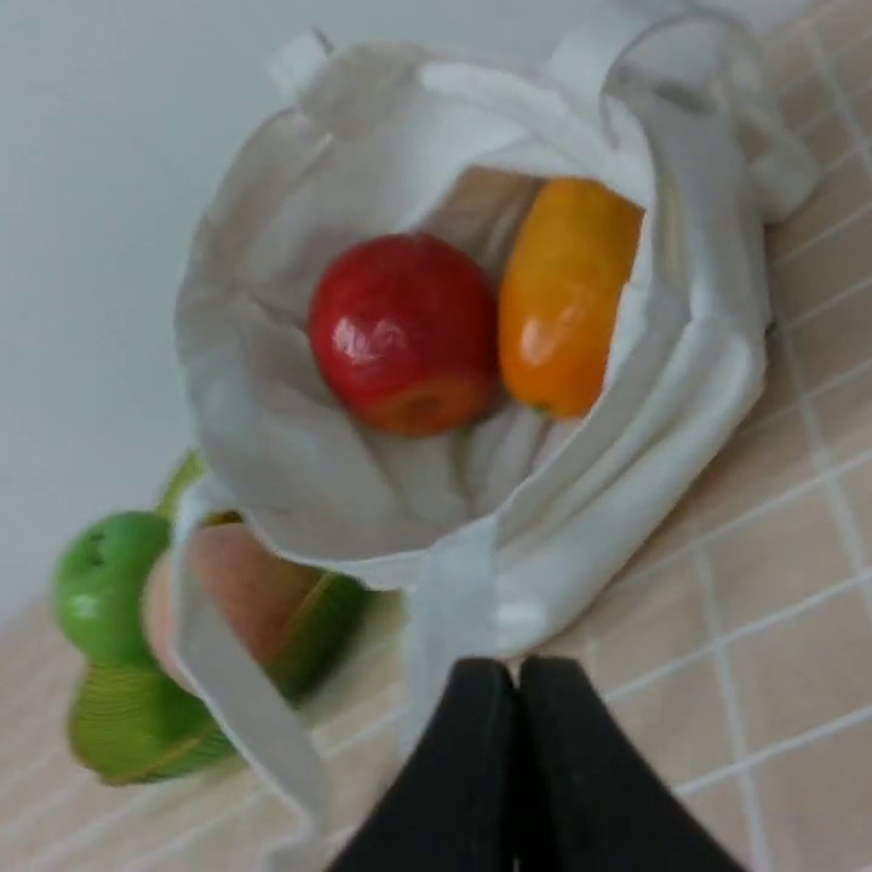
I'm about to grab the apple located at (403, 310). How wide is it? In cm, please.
I'd say 7.5 centimeters.
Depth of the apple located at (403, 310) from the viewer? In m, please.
The camera is 0.425 meters from the apple located at (403, 310).
